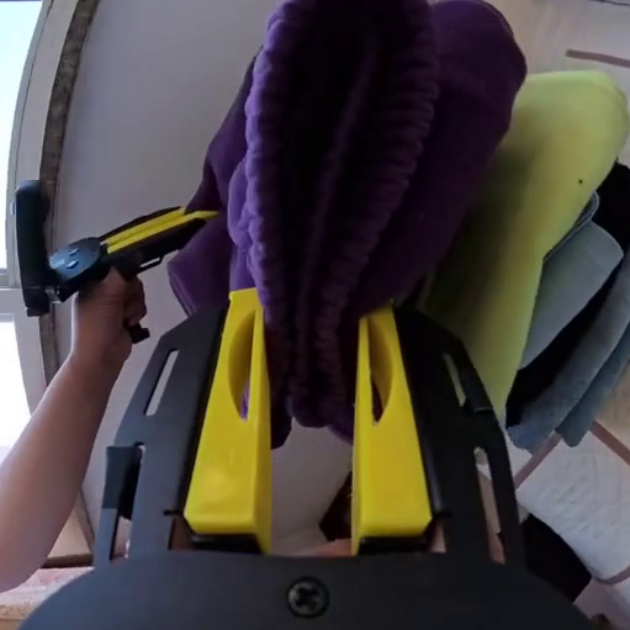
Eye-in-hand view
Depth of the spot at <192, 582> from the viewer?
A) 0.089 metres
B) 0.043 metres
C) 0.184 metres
B
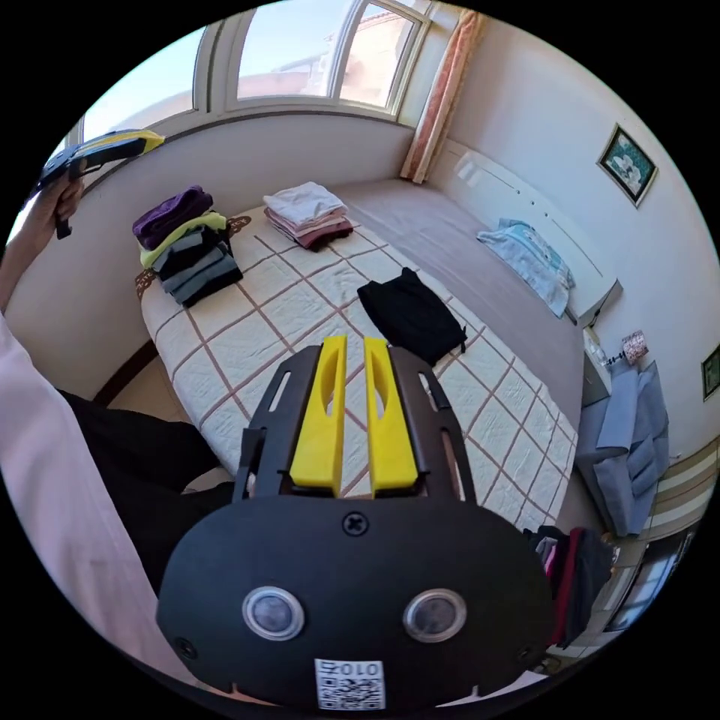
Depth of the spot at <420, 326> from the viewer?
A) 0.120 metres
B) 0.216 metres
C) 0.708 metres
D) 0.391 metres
C
